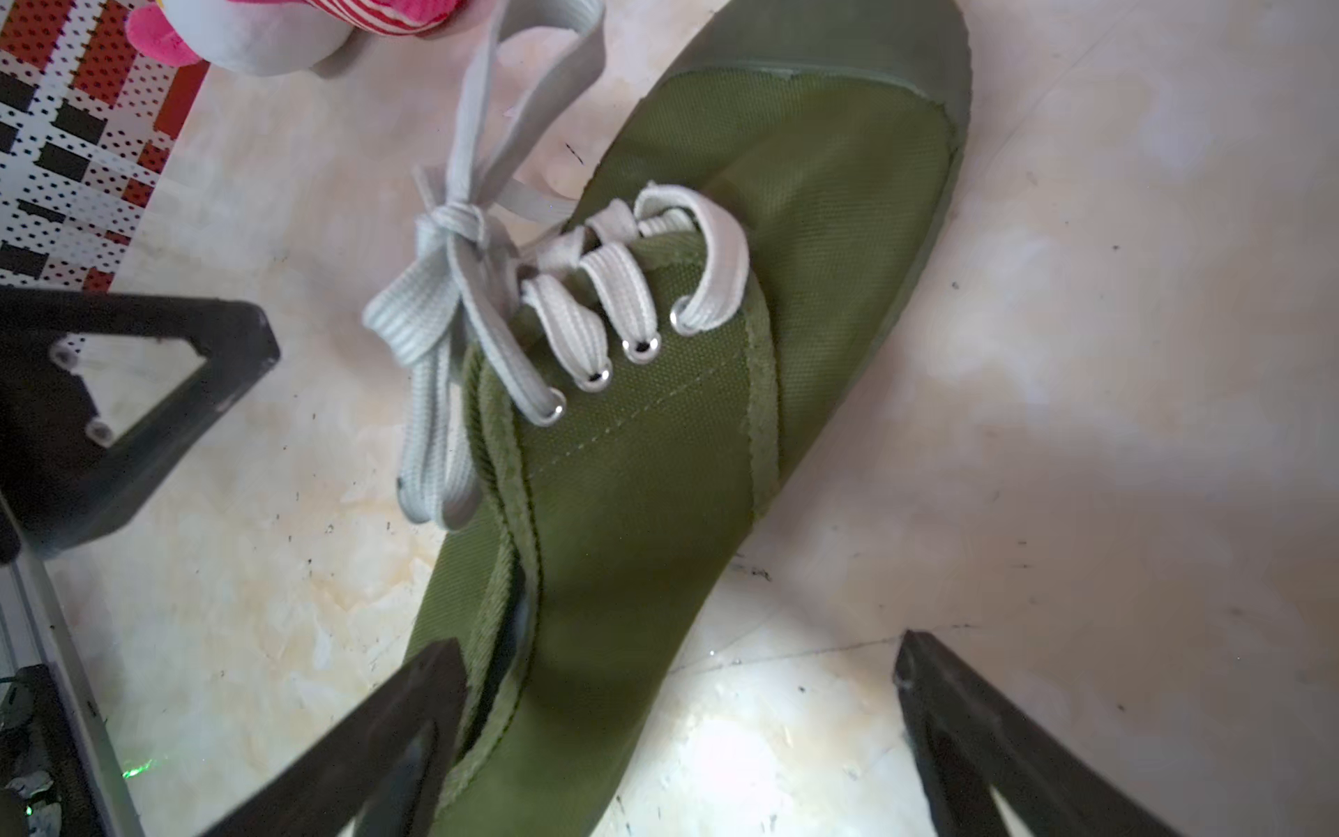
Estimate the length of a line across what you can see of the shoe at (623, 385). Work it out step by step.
Physical size ~ 9.8 cm
Edge pixels: (395, 282), (797, 464)
Size in pixels = sqrt((797 - 395)**2 + (464 - 282)**2) = 441 px
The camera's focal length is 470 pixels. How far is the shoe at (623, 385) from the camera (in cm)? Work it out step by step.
Depth = focal length * physical size / size in pixels = 470 * 9.8 / 441 = 10.4 cm
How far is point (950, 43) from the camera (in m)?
0.122
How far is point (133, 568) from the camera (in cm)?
28.9
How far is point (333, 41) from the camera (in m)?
0.261
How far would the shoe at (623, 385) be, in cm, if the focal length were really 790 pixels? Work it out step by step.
Depth = focal length * physical size / size in pixels = 790 * 9.8 / 441 = 17.6 cm
